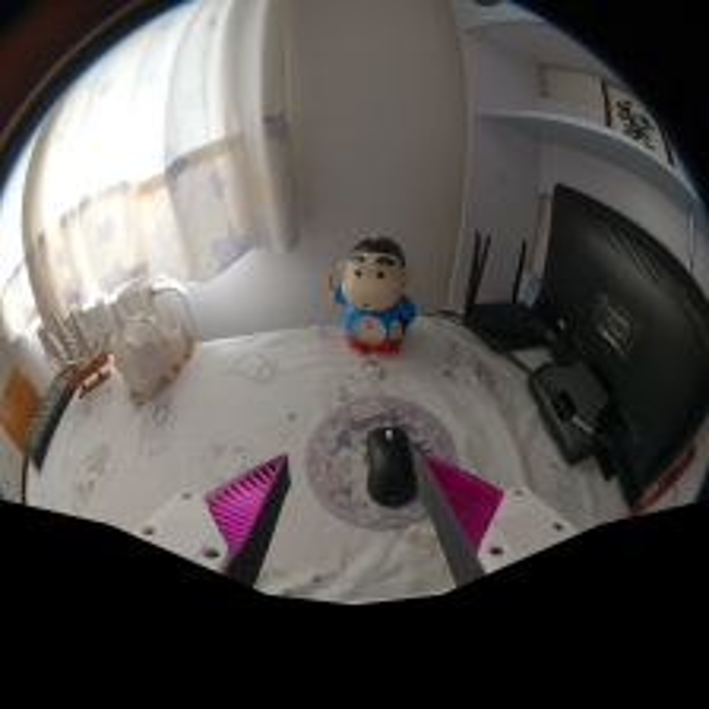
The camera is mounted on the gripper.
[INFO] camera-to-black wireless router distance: 58.4 cm
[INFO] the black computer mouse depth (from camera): 34.7 cm
